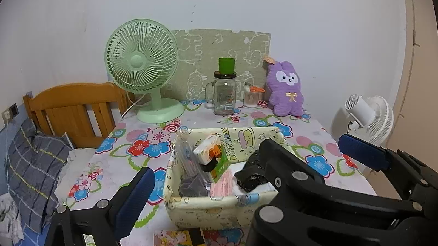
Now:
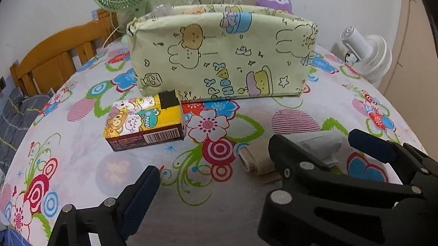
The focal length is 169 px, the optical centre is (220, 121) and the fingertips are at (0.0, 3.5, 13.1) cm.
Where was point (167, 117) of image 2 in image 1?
out of view
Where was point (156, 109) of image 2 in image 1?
out of view
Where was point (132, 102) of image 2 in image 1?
[169, 234]
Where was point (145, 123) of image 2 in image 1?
out of view
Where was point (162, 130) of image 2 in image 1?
out of view
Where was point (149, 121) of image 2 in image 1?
out of view
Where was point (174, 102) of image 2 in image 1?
[200, 240]
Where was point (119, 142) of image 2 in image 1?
out of view
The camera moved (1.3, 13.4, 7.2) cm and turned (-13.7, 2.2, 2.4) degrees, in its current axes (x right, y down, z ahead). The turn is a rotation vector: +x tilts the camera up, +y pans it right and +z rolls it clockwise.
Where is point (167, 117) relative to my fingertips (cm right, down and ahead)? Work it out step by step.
In image 1: out of view, so can't triangulate
Depth by eye ~ 13.5 cm
Right of the camera ~ -4.4 cm
Down from the camera ~ -0.4 cm
Offset = (right, down, depth) - fingertips = (-4.4, -0.4, 13.5) - (0.0, 3.5, 13.1) = (-4.4, -3.9, 0.4) cm
Is that point where the fingertips would close? no
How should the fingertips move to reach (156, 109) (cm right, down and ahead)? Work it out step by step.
In image 1: out of view, so can't triangulate
Depth by eye ~ 14.1 cm
Right of the camera ~ -5.6 cm
Down from the camera ~ -1.1 cm
Offset = (right, down, depth) - fingertips = (-5.6, -1.1, 14.1) - (0.0, 3.5, 13.1) = (-5.6, -4.6, 1.0) cm
Is that point where the fingertips would close? no
